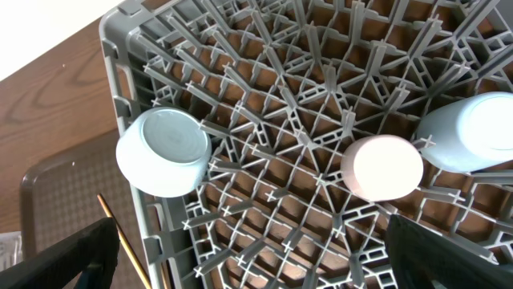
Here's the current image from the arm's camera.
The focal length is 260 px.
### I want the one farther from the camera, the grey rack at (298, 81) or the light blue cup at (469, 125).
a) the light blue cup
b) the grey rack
b) the grey rack

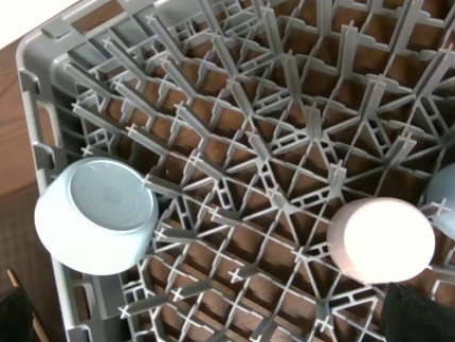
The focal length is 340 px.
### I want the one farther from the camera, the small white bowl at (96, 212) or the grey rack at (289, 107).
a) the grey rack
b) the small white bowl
a) the grey rack

